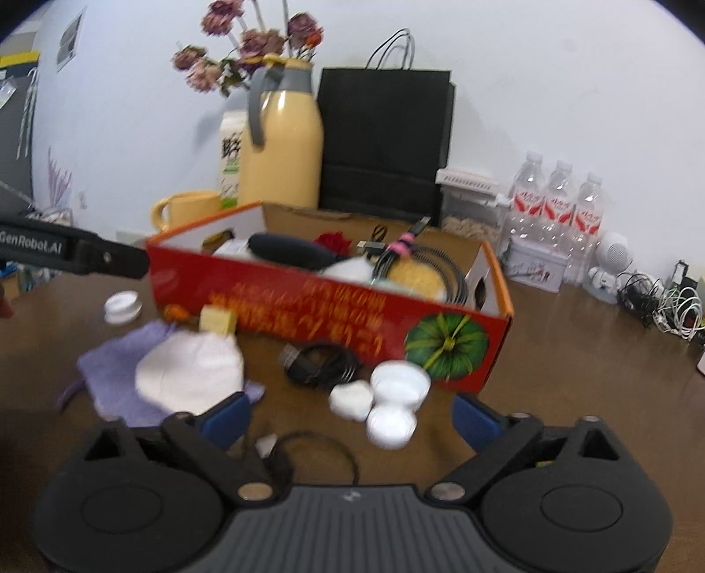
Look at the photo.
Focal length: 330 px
### Could you estimate how far pixel <221, 102> is from the camera (m)? Answer in JSON.
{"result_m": 0.693}

### Pixel <600, 197> nearer to the lens than pixel <346, 444>? Answer in JSON.
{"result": false}

### Quick one: depth of pixel <364, 212> (m)? Answer in JSON.
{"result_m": 0.573}

### If I drew a straight line from pixel <194, 103> to pixel <140, 298>, how long would it be (m)? Answer in JSON.
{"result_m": 0.758}

### I want to know how far pixel <277, 392> is from pixel <364, 212>. (Unit: m) Answer in JSON.
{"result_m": 0.435}

### What's the 3D distance pixel <346, 444> to pixel <600, 197> (m)? Answer in JSON.
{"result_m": 0.613}

### How far does the camera sit from pixel <277, 392> (m)? Answer in JSON.
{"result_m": 0.220}

